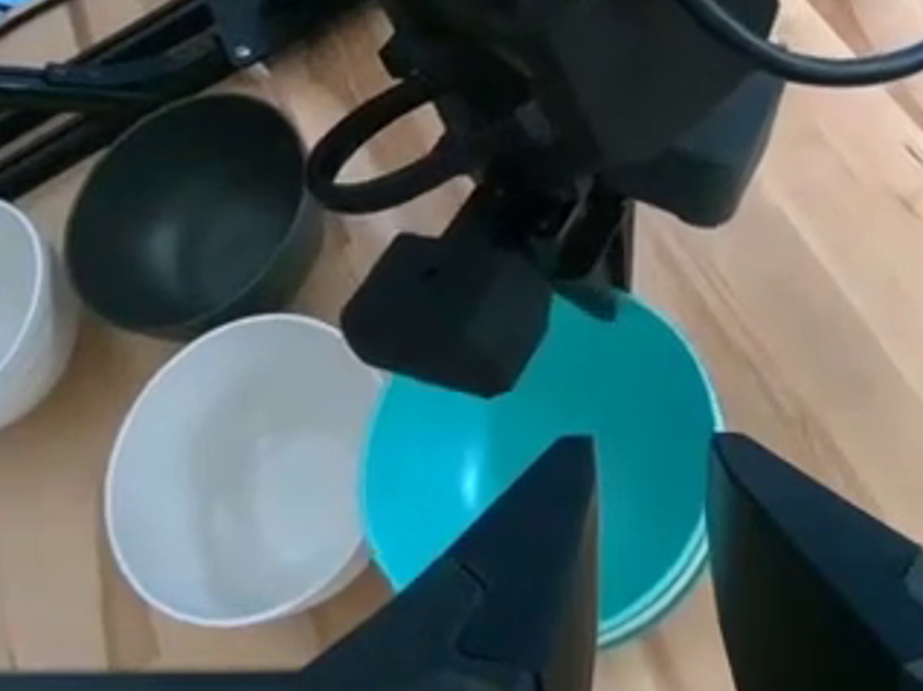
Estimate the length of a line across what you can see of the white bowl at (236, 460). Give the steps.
Physical size ≈ 15.2 cm
Edges: (229, 624), (251, 317)
Apparent size = √((251 − 229)² + (624 − 317)²) = 308 px
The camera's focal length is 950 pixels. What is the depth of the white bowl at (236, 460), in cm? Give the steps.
Depth = focal length × physical size / apparent size = 950 × 15.2 / 308 = 46.9 cm
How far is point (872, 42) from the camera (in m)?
0.55
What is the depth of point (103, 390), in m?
0.58
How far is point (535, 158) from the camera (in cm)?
29.5
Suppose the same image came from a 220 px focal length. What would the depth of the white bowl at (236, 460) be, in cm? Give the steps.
Depth = focal length × physical size / apparent size = 220 × 15.2 / 308 = 10.9 cm
